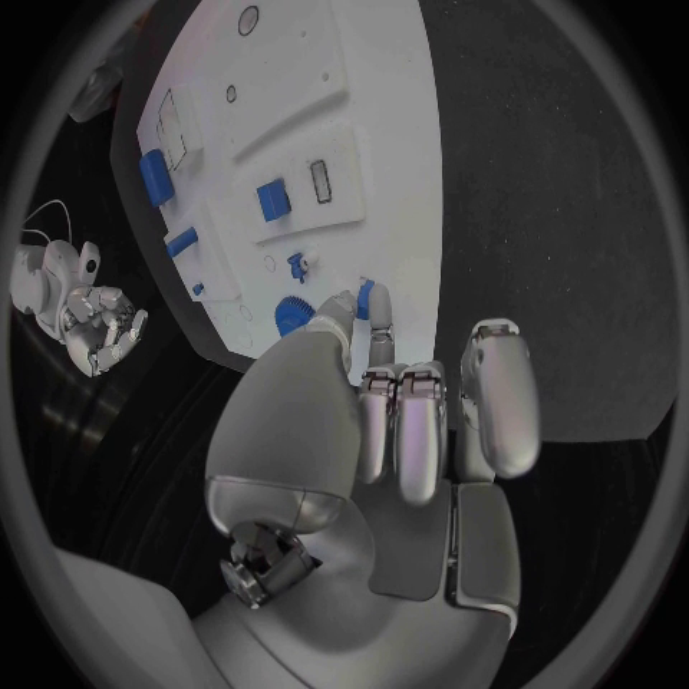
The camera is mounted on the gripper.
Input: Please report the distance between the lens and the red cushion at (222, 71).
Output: I can't see the red cushion here.
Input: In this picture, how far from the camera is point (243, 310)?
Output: The depth is 0.247 m.
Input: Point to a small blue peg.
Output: (366, 297)
